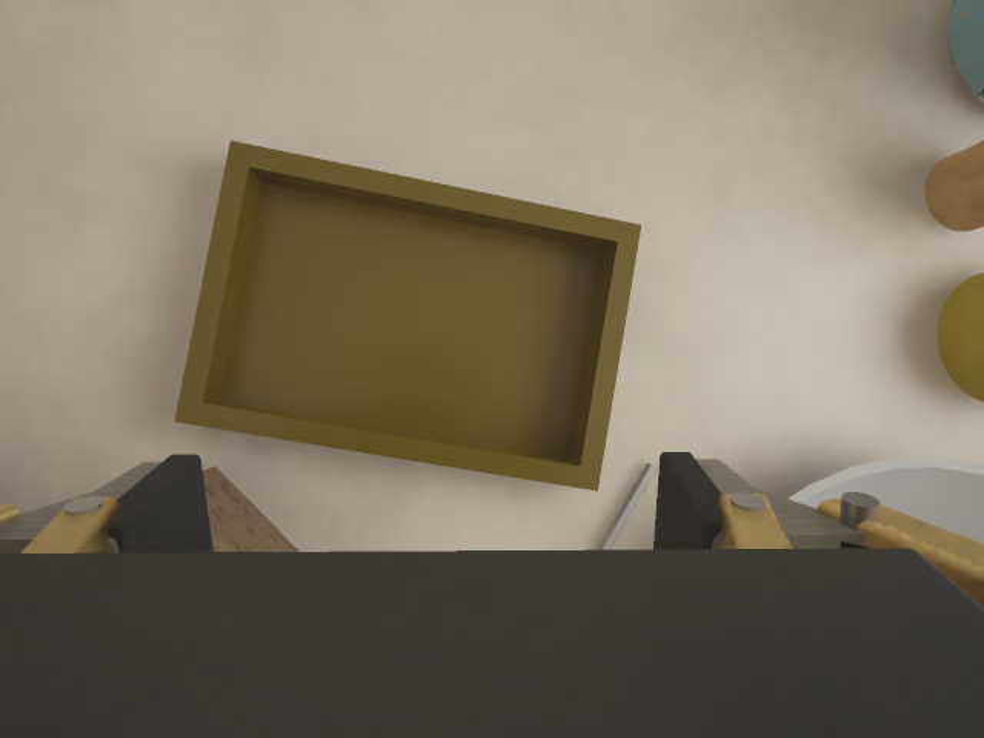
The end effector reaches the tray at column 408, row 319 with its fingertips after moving 1.4cm left, 1.7cm up and 8.8cm forward.
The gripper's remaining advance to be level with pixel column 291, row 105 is 10.6cm.
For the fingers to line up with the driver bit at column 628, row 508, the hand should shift 5.1cm right.
